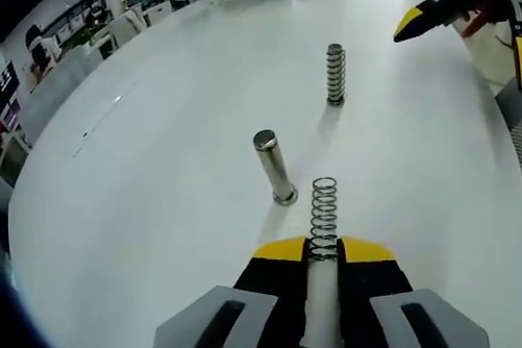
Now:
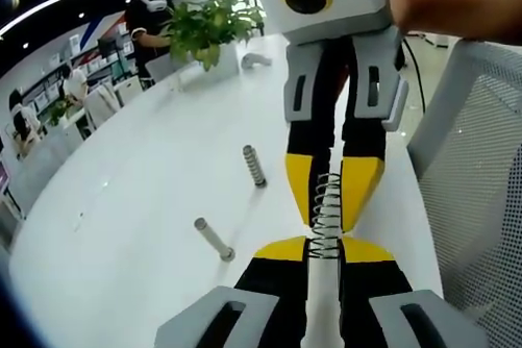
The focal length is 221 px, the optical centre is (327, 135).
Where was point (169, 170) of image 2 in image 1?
[202, 78]
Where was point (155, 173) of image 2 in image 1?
[184, 82]
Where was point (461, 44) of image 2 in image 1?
out of view
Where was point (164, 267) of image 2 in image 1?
[180, 206]
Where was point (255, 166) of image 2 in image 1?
[338, 74]
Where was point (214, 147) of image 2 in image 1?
[265, 55]
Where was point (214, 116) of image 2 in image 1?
[264, 26]
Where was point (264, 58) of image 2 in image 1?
out of view
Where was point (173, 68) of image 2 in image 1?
out of view
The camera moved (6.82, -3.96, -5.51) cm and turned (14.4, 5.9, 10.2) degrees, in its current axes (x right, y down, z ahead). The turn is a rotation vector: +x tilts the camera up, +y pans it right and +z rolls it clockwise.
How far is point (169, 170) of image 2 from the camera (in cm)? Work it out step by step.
In image 1: (202, 78)
Lens distortion: too large to triangulate
Depth ≈ 30.7 cm
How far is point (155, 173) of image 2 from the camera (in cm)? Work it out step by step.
In image 1: (184, 82)
Lens distortion: too large to triangulate
Depth ≈ 30.1 cm
